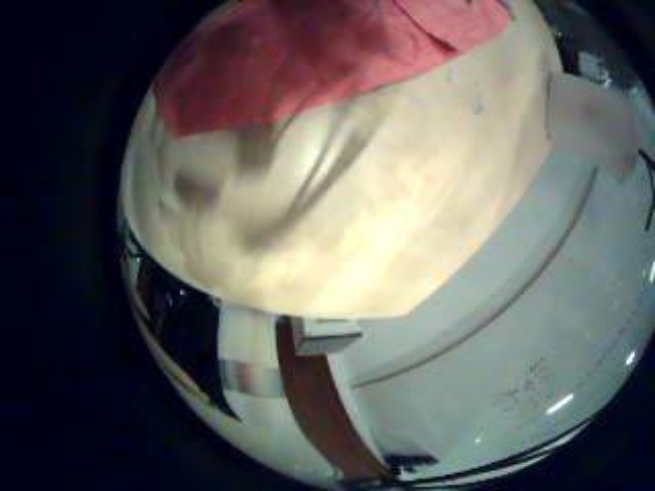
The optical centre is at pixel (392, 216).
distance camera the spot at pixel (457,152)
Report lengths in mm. Around 141 mm.
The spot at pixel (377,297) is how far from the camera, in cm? 23.7 cm, roughly.
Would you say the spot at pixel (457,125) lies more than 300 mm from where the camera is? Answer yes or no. No.
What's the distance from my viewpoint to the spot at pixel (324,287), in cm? Somewhere near 17.0 cm.
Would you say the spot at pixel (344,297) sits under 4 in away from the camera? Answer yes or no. No.
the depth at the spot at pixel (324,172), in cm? I'd estimate 10.3 cm.
